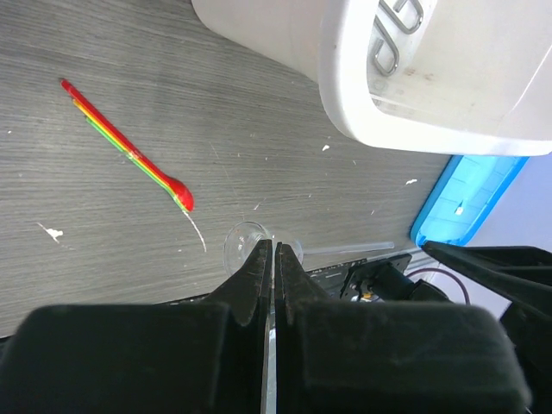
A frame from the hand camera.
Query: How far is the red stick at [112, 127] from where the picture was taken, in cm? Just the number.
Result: 24.3
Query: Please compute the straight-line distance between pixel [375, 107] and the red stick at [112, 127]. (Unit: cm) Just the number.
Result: 19.5
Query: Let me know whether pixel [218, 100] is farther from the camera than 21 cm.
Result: Yes.
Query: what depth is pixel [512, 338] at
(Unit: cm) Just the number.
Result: 21.1
